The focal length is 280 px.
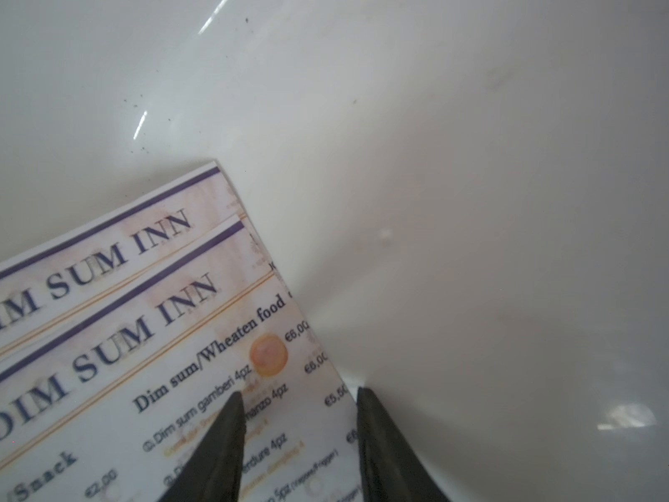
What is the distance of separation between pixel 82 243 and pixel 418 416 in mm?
124

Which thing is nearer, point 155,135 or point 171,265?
point 171,265

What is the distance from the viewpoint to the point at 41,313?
0.269ft

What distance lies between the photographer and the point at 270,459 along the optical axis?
3.62 inches

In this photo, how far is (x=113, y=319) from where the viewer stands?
0.087 metres

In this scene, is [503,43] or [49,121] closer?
[503,43]

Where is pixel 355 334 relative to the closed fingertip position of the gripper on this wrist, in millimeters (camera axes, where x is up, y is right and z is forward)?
(22, 17, 4)

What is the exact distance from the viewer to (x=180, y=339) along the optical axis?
0.300 ft

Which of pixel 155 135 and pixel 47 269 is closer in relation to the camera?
pixel 47 269

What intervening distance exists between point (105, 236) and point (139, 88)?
0.065 m

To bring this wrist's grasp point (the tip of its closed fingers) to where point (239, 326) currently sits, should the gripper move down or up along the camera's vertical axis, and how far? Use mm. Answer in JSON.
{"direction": "up", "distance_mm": 25}

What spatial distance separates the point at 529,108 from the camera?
7.0 centimetres

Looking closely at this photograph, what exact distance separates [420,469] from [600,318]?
0.051 meters

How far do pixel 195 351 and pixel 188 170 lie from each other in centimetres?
7.5

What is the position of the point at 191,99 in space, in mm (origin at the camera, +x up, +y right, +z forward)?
(60, -61, 113)

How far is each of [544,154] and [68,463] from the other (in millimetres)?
153

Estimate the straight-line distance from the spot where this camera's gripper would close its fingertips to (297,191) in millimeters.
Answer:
70

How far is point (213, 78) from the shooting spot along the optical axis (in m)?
0.107

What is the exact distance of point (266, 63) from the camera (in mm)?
97

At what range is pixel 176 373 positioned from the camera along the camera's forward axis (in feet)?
0.293

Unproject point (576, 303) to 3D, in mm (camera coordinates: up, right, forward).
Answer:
(-11, 55, 72)

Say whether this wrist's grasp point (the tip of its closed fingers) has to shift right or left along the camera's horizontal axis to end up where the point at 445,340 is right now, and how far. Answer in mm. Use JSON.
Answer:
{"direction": "right", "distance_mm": 42}

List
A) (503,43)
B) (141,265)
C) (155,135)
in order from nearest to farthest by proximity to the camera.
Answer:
(503,43), (141,265), (155,135)

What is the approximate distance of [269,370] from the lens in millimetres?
97

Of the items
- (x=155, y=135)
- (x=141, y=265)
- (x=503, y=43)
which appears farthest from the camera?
(x=155, y=135)

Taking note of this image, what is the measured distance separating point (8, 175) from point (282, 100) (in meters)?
0.109

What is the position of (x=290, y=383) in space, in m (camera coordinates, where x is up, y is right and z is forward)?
(-0.043, -0.016, 0.098)
